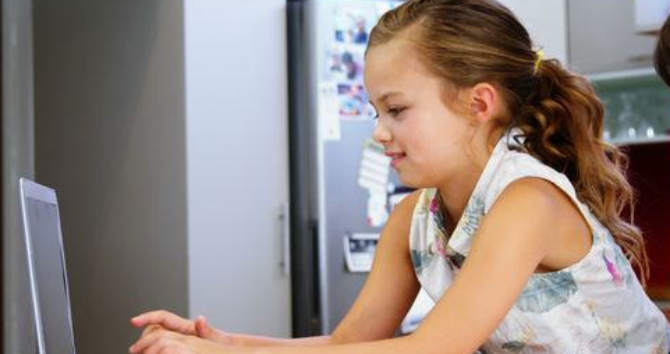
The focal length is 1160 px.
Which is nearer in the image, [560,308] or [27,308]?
[560,308]

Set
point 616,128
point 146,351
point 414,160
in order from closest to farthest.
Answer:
point 146,351 → point 414,160 → point 616,128

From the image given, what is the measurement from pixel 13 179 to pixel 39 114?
0.69 feet

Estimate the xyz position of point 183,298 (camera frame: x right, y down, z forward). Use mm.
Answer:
(-393, 316, 2997)

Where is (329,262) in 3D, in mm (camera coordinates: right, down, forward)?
(-16, 248, 3339)

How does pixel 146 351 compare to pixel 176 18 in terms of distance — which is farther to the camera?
pixel 176 18

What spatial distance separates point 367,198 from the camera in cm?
341

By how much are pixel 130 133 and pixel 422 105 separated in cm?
189

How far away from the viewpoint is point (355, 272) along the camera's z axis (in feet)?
11.0

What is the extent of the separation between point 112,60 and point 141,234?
52cm

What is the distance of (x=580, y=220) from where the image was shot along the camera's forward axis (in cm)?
139

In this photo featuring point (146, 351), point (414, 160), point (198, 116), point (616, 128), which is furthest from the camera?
point (616, 128)

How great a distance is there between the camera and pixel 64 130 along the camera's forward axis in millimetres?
3419

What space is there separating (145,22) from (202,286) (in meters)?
0.73

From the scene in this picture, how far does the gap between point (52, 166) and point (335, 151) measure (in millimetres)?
848

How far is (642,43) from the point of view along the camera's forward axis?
379cm

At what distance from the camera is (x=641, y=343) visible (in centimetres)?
144

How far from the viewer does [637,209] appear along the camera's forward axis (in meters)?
4.38

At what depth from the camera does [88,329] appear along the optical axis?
11.0 ft

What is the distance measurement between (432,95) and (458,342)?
372 millimetres

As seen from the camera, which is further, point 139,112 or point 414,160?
point 139,112

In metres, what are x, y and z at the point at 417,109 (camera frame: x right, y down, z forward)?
(0.10, -0.08, 1.44)

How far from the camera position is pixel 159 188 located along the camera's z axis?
10.2 ft
